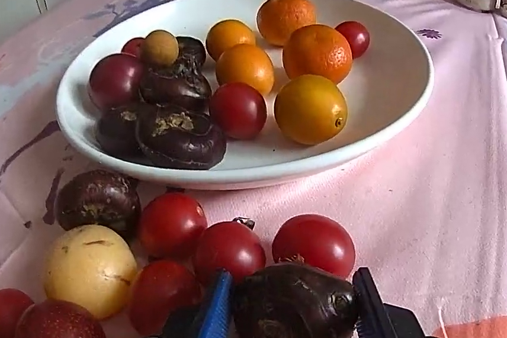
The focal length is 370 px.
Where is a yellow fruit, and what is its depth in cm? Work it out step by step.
Pixel: (308, 104)
Endpoints: (277, 125), (341, 93)
Size in pixels = √((341 − 277)² + (125 − 93)²) = 72 px
True size ≈ 3.7 cm
Depth = focal length × true size ÷ size in pixels = 370 × 3.7 ÷ 72 = 19.0 cm
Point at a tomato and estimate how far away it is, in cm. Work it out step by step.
Pixel: (315, 241)
Endpoints: (277, 234), (355, 251)
Size in pixels = √((355 − 277)² + (251 − 234)²) = 80 px
True size ≈ 3.1 cm
Depth = focal length × true size ÷ size in pixels = 370 × 3.1 ÷ 80 = 14.3 cm
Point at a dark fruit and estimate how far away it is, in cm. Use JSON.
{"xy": [105, 198], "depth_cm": 14.2}
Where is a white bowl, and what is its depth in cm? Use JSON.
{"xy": [387, 88], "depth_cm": 23.2}
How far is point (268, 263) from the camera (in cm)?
15.5
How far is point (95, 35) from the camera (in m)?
0.351
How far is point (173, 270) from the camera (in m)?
0.128
